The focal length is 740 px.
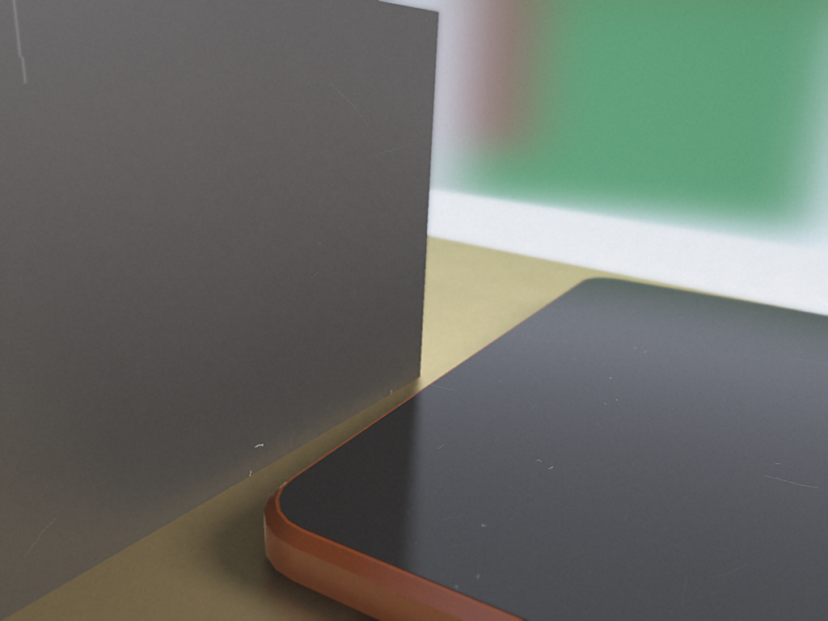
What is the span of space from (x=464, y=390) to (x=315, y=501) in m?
0.045

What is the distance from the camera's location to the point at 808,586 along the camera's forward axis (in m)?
0.087

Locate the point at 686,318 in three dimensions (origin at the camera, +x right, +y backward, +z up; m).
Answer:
(0.068, -0.185, -0.002)

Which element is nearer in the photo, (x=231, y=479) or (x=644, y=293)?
(x=231, y=479)

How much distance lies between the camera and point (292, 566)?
93 mm

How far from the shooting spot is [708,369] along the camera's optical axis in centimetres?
15.2

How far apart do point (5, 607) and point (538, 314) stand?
0.129 m

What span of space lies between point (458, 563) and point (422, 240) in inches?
3.06

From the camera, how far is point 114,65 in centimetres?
8.5

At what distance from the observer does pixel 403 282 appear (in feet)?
0.487

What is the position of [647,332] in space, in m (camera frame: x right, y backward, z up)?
(0.055, -0.173, -0.005)

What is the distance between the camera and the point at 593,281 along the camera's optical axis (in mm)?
215

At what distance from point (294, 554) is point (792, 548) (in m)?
0.063

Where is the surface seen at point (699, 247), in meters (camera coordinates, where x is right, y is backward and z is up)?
(1.547, -3.990, 0.344)

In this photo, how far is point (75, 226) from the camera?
3.34 inches

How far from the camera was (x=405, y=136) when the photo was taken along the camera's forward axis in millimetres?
138

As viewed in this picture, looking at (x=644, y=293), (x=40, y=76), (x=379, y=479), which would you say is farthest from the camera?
(x=644, y=293)

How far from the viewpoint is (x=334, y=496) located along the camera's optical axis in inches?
3.95

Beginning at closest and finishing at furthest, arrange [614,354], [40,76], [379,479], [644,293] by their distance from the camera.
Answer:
[40,76] < [379,479] < [614,354] < [644,293]

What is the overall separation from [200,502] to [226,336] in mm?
26

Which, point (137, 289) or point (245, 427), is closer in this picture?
point (137, 289)

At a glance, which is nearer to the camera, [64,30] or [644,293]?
[64,30]

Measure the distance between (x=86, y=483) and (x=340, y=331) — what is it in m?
0.052
